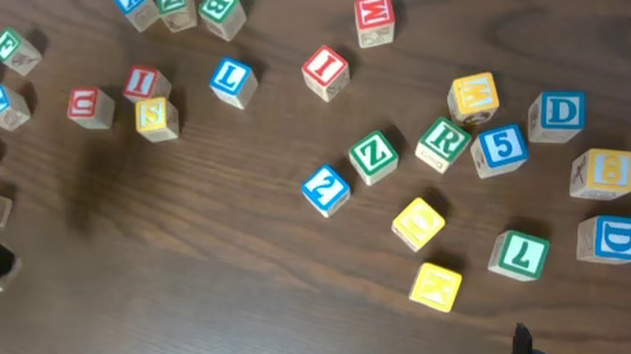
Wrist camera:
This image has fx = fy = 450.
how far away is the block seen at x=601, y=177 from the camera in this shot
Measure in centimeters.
~32.6cm.

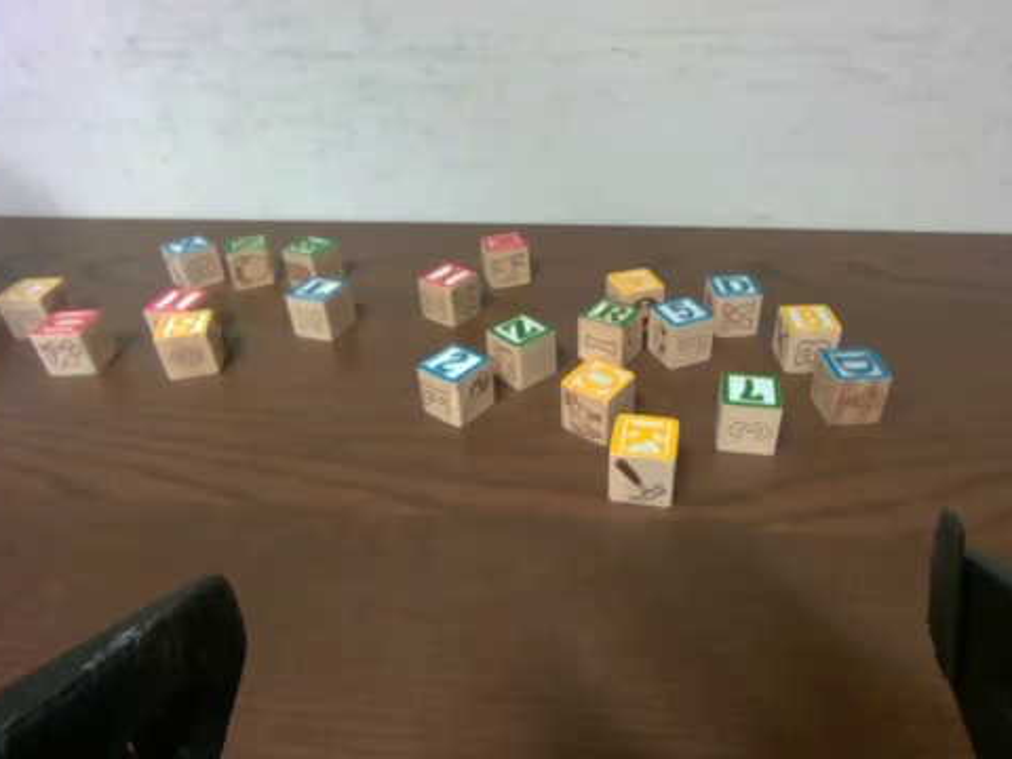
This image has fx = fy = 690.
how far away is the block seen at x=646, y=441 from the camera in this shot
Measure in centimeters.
~31.7cm.

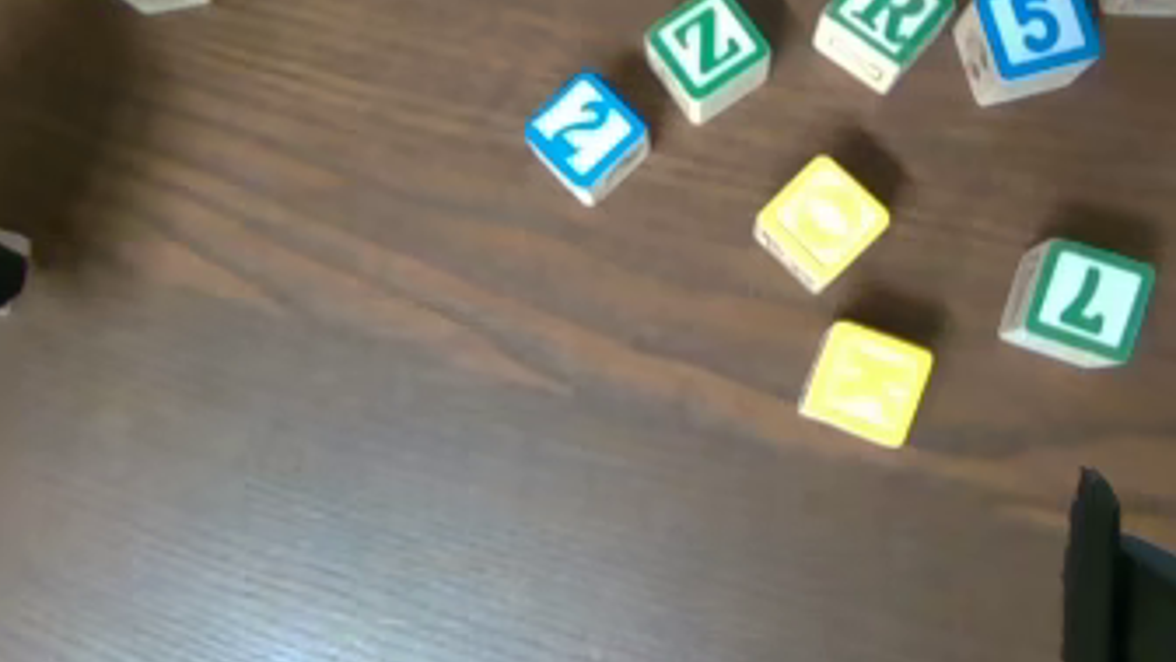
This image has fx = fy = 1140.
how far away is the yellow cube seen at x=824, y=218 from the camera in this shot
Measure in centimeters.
~34.9cm.

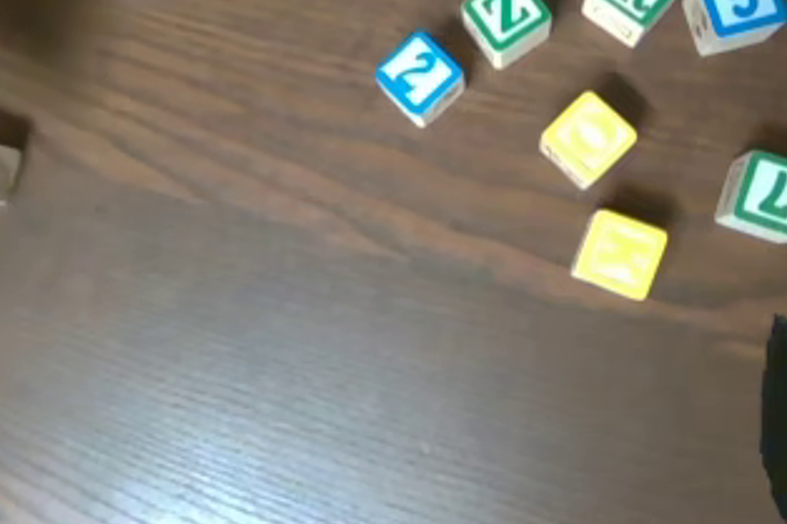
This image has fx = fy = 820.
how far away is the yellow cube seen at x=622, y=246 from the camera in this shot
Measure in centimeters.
~34.0cm.

